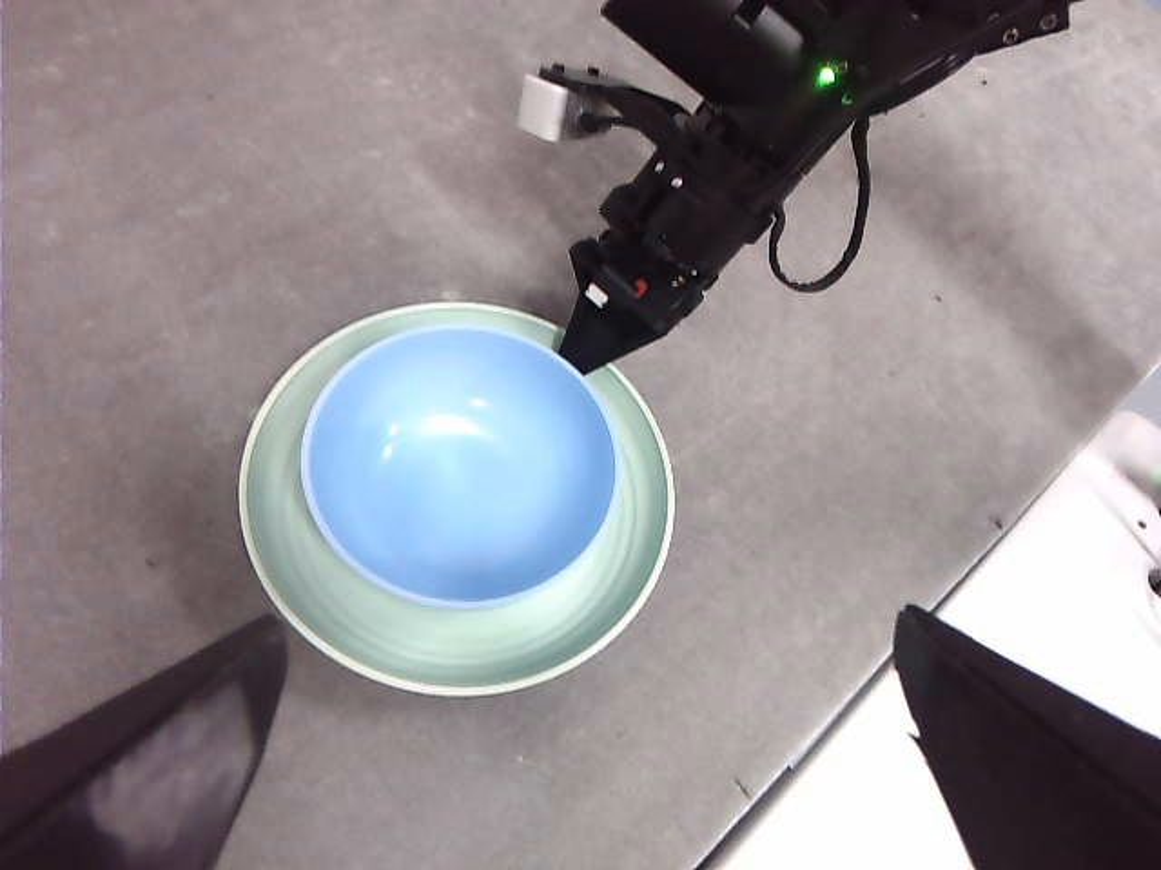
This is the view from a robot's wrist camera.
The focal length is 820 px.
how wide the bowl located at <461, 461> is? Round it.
Around 0.14 m
